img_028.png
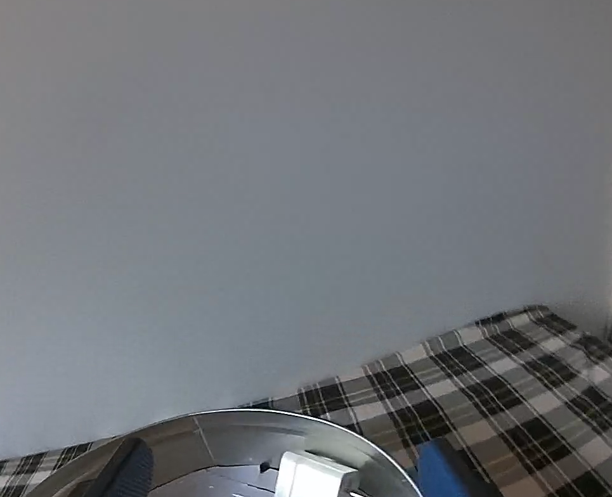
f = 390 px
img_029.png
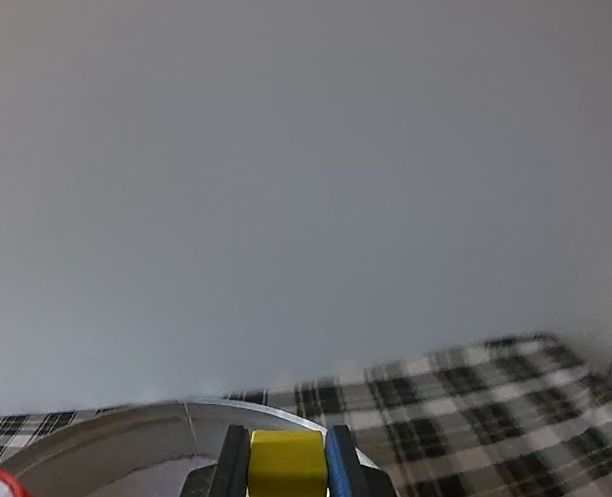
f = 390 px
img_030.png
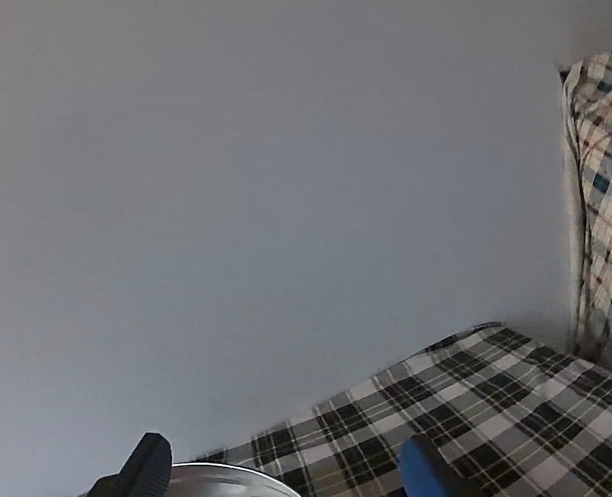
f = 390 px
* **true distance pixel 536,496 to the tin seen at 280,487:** 164 mm
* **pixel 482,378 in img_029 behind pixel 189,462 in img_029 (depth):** 94 mm
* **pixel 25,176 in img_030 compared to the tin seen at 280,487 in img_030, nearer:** the tin seen at 280,487 in img_030
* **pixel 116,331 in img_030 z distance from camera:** 331 mm
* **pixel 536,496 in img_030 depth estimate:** 175 mm
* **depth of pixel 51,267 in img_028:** 318 mm
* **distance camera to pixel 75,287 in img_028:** 325 mm
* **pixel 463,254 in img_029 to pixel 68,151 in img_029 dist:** 379 mm
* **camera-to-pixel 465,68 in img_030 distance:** 400 mm
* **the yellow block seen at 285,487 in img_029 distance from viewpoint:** 101 mm
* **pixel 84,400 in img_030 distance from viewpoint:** 324 mm
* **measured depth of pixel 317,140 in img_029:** 322 mm
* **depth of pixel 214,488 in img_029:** 76 mm
